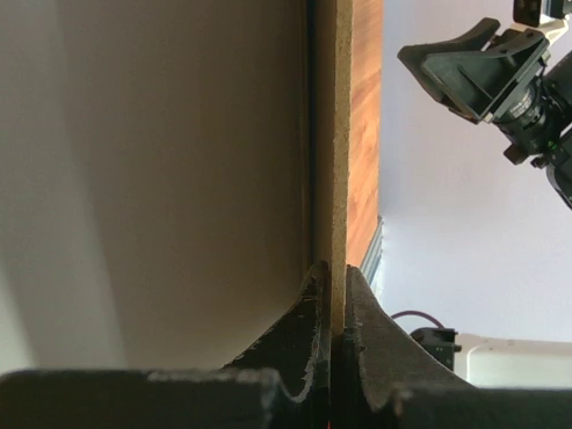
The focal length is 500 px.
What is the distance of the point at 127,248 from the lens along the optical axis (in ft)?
0.674

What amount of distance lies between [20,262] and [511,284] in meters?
0.852

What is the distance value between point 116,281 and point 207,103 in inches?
3.73

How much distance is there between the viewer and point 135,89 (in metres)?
0.199

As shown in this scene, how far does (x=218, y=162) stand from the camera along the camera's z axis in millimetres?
260

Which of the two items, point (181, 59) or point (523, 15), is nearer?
point (181, 59)

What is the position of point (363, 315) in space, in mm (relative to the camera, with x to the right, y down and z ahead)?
(15, 20, 97)

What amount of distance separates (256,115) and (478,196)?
0.612m

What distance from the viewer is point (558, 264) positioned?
0.808 metres

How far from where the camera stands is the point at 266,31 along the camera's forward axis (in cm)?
28.9

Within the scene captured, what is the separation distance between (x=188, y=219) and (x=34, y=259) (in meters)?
0.082

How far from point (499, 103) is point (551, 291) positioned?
0.511 meters

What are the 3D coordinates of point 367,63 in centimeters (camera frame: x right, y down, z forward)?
(10.3, -19.2, 62.5)

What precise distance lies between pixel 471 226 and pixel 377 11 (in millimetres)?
395

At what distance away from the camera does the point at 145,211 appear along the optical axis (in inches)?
8.39

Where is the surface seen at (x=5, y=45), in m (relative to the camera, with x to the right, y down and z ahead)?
(-0.078, -0.048, 0.149)

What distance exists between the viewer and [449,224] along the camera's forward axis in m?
0.844

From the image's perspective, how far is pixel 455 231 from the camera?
84.7cm

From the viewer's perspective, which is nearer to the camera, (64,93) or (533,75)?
(64,93)

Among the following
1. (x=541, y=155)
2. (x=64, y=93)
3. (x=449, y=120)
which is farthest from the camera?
(x=449, y=120)

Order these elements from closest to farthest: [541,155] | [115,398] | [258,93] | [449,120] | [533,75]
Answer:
[115,398]
[258,93]
[533,75]
[541,155]
[449,120]

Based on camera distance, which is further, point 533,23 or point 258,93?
point 533,23

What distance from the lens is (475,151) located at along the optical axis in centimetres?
76.6
